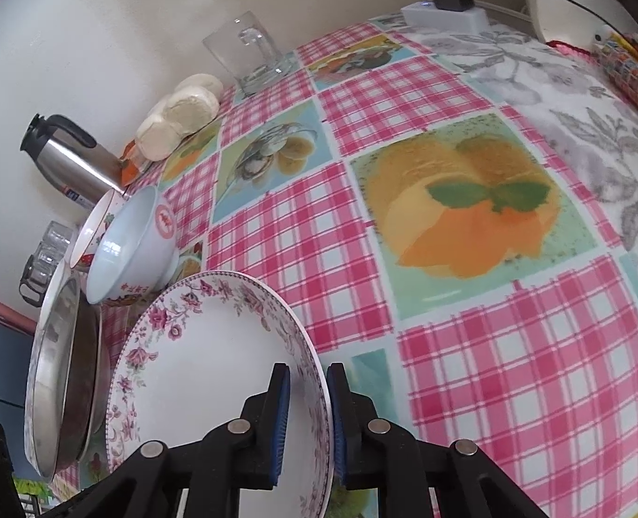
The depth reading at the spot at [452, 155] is 153 mm.
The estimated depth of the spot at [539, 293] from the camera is 98 mm.
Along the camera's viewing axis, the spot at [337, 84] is 256 mm out.
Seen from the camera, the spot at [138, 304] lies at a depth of 235 mm.
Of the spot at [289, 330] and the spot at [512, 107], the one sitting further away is the spot at [512, 107].
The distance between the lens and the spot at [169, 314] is 168 mm.
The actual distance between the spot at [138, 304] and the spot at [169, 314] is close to 101 mm.
